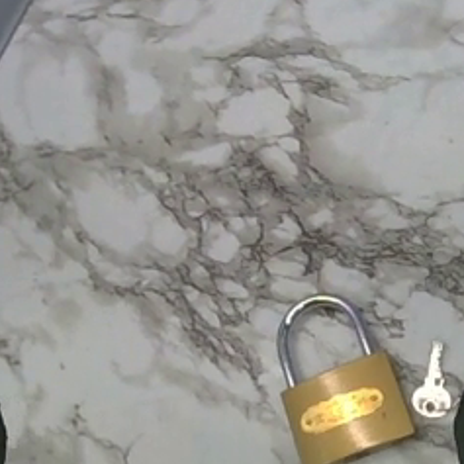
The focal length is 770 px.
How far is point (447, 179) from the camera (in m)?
0.46
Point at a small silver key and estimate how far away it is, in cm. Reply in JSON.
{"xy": [431, 400], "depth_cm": 42.4}
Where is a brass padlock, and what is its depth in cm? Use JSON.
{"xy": [347, 414], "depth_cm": 42.2}
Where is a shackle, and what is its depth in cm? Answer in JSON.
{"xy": [318, 302], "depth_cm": 46.3}
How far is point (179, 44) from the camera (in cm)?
57.9
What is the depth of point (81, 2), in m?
0.64
